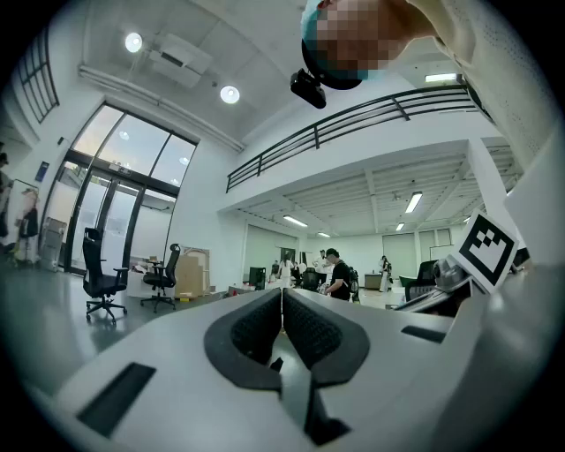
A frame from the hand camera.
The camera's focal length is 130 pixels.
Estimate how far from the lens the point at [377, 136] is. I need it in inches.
55.3in.
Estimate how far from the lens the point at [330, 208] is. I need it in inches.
148.4in.
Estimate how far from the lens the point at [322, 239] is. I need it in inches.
275.2in.
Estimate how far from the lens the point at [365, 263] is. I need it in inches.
224.2in.
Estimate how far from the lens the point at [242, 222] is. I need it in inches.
183.2in.
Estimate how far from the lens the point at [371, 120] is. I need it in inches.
64.6in.
